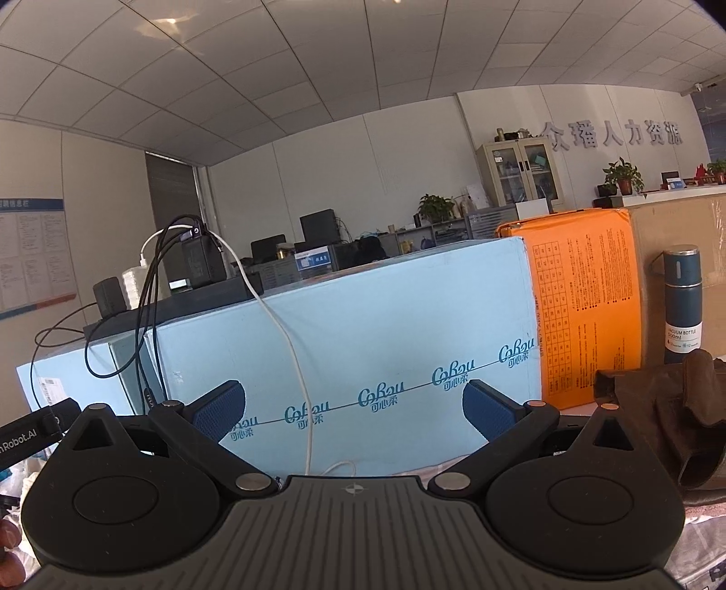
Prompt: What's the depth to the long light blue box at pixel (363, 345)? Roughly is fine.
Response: The depth is 0.4 m.

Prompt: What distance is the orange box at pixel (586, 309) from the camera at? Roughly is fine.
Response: Estimated at 0.4 m.

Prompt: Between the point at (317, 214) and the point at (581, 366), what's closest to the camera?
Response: Closer: the point at (581, 366)

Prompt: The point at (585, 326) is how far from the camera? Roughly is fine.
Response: About 0.4 m.

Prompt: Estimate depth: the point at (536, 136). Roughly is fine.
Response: Around 3.1 m.

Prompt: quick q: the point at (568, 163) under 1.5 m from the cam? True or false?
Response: False

